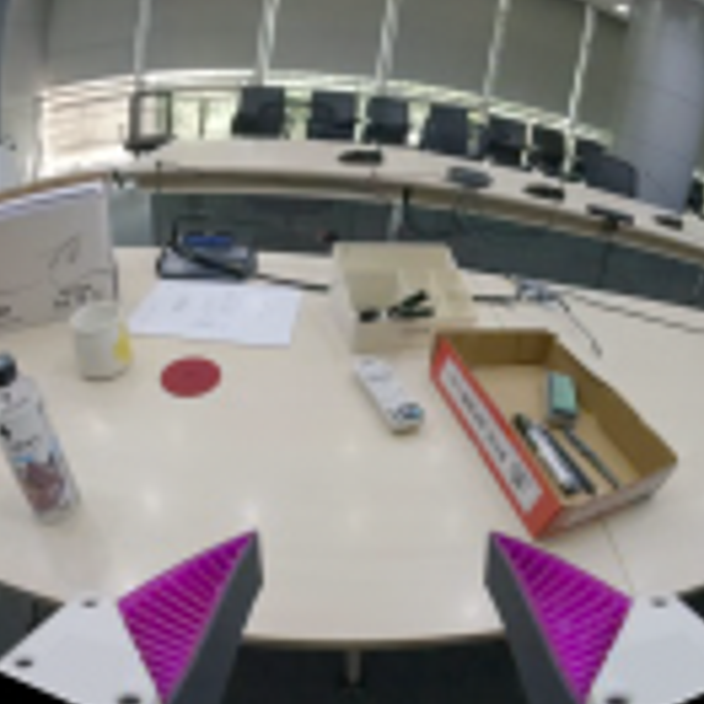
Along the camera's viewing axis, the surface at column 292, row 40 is 171 in out.
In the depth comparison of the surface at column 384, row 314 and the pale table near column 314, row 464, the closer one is the pale table near column 314, row 464.
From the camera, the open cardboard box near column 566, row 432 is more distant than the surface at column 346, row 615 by 9 in.
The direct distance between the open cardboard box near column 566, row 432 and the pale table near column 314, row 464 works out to 14 in.
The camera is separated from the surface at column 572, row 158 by 221 in.
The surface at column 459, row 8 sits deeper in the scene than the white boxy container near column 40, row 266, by 146 in.
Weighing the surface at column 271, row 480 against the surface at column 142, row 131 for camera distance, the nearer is the surface at column 271, row 480.
